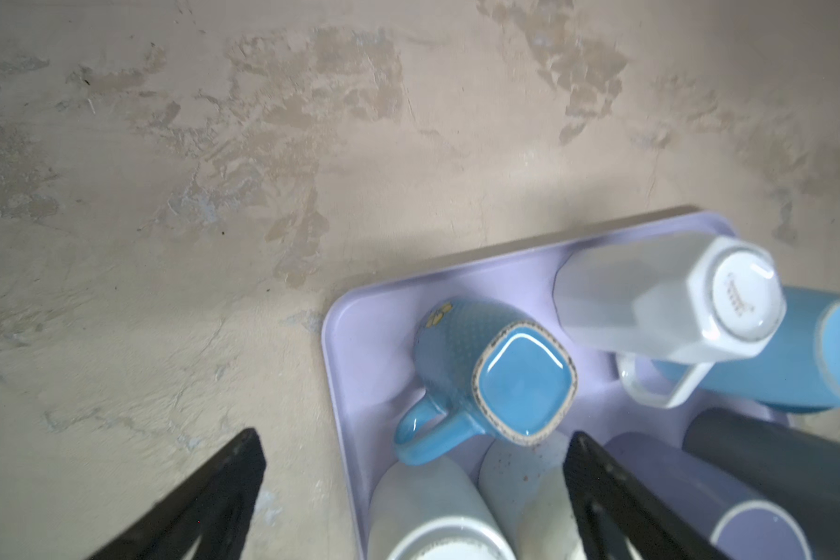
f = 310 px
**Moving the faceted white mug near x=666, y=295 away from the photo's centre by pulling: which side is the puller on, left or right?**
right

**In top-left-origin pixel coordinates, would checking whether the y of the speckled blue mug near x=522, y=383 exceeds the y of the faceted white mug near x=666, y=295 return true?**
yes

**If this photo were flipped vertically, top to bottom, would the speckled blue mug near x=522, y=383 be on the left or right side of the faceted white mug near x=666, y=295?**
left

